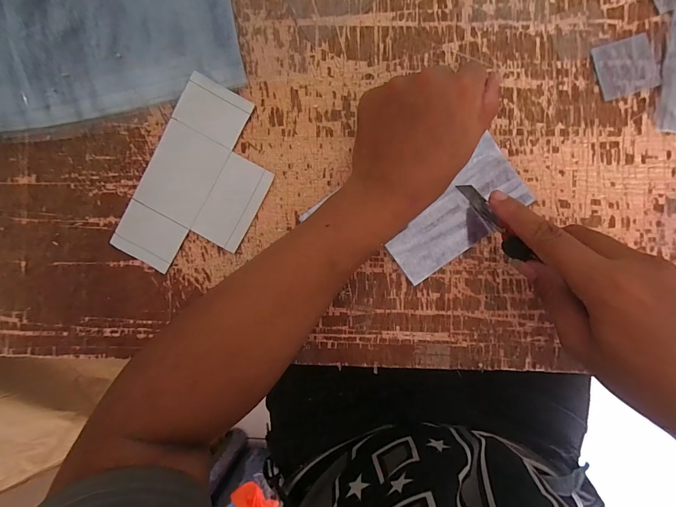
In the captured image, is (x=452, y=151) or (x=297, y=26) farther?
(x=297, y=26)

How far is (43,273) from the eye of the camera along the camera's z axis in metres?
0.304

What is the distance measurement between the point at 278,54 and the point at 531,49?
22.0 centimetres

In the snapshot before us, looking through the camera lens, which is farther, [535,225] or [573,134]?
[573,134]

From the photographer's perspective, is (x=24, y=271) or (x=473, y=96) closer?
(x=473, y=96)

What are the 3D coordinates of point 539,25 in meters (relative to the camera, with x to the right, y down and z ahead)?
(0.174, -0.197, 0.285)

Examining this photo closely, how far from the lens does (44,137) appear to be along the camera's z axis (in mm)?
301

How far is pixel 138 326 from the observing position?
0.986ft

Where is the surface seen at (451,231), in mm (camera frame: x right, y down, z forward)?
(96, -19, 280)

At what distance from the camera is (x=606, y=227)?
276mm

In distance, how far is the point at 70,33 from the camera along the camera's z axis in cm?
29.0

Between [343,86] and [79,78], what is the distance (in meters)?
0.234

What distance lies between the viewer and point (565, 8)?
11.19 inches

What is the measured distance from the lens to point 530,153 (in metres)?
0.281

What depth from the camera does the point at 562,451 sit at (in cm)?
43.9

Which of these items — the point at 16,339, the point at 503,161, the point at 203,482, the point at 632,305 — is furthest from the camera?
the point at 16,339

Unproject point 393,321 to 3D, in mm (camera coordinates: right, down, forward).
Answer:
(48, 59, 288)

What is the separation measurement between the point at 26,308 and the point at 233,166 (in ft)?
0.776

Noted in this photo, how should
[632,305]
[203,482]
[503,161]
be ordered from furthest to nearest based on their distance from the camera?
[503,161] → [203,482] → [632,305]

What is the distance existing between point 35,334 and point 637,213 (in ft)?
1.772

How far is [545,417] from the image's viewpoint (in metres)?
0.445

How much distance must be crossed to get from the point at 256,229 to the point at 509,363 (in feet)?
0.812

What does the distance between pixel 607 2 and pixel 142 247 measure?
458 mm
